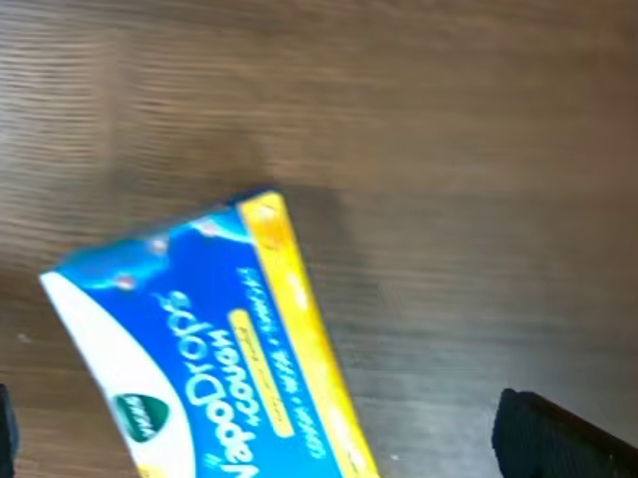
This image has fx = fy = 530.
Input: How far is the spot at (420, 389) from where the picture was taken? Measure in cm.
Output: 21.4 cm
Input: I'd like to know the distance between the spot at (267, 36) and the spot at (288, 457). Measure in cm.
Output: 14.3 cm
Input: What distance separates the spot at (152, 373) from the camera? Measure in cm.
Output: 16.8 cm
